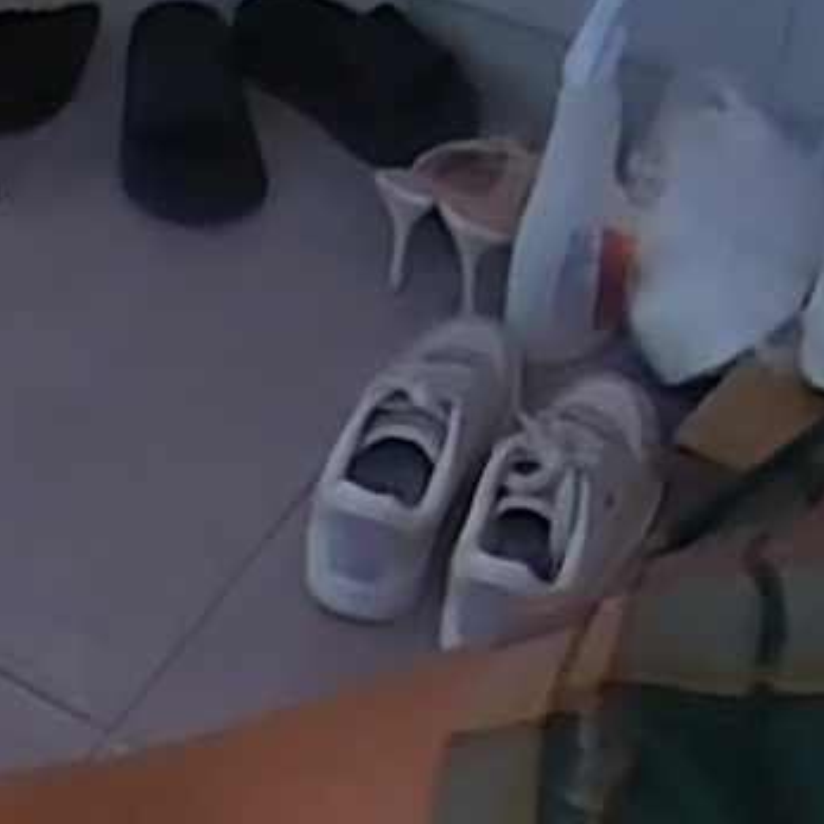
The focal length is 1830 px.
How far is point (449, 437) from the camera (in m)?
1.093
